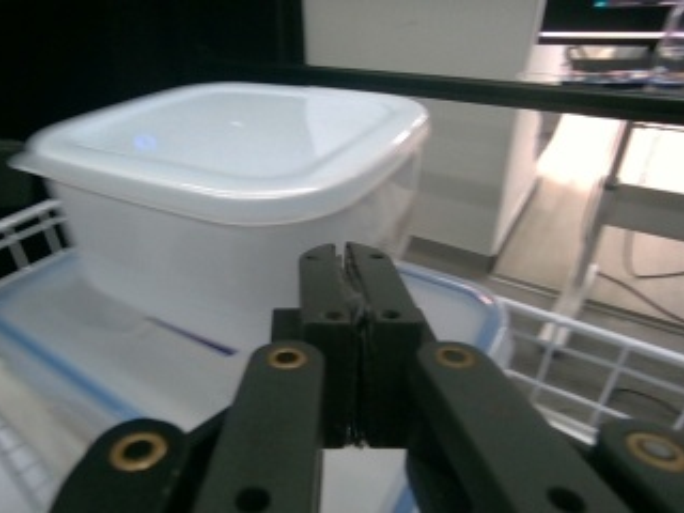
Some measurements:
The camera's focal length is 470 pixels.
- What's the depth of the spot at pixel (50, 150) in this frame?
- 6.7 inches
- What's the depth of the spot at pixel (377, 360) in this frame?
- 3.0 inches
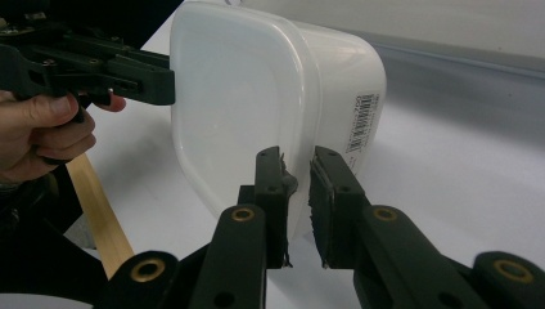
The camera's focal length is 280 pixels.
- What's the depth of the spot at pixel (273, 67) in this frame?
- 4.1 inches
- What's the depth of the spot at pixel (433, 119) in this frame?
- 6.9 inches
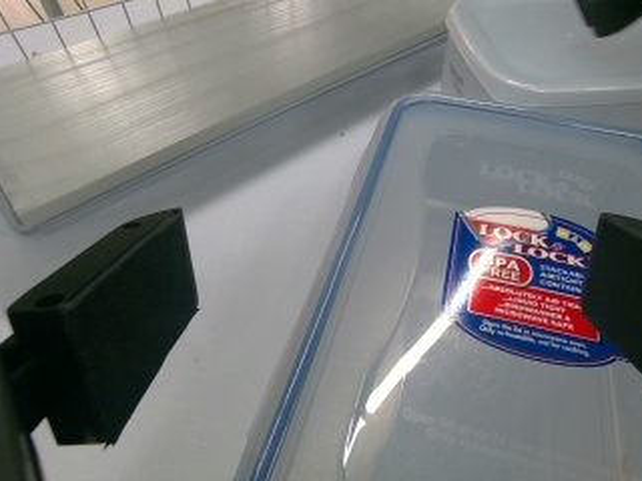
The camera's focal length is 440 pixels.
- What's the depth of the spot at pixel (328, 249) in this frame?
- 8.8 inches
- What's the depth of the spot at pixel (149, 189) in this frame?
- 10.1 inches
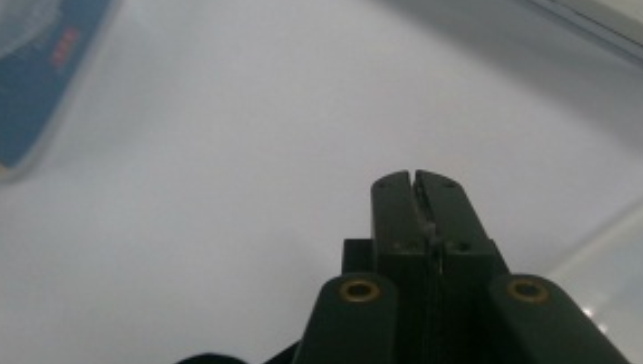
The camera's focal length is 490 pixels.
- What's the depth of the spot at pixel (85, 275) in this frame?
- 7.3 inches
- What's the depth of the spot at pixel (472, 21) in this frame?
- 8.2 inches
